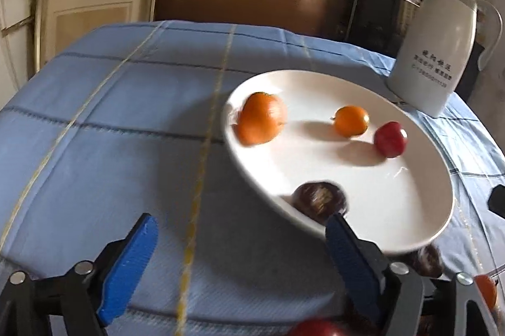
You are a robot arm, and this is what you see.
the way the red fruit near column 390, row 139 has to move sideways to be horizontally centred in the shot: left.
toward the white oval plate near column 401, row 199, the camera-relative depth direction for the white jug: closer
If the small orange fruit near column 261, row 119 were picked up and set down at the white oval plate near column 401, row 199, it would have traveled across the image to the right.
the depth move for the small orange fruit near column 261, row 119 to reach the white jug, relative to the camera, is farther
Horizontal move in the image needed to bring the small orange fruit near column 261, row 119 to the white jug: right.
